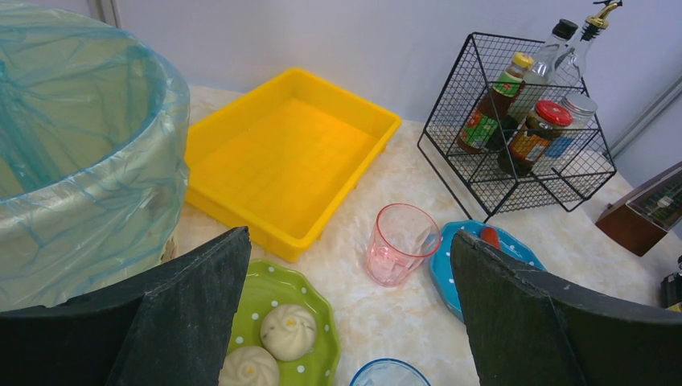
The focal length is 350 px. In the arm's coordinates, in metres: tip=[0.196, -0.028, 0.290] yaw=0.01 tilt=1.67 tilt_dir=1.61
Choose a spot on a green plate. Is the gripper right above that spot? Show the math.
Green plate: pixel (318, 309)
Where the gripper would land: below the image
Error right in the image: about 0.028 m
Error up in the image: about 0.106 m
Image right, in the arm's axes = (cos(yaw), sin(yaw)) = (cos(0.01), sin(0.01)) = (1.000, 0.010)
Image up, in the arm's axes = (-sin(yaw), cos(yaw)) = (-0.010, 1.000)
Move = error right * image right + error up * image up = 0.028 * (1.000, 0.010) + 0.106 * (-0.010, 1.000) = (0.027, 0.106) m
Target = tip + move = (0.196, -0.028) + (0.027, 0.106) = (0.223, 0.078) m
Distance to move = sqrt(0.027^2 + 0.106^2) = 0.109 m
Lined up (within 0.02 m)? 0.109 >= 0.02, so no
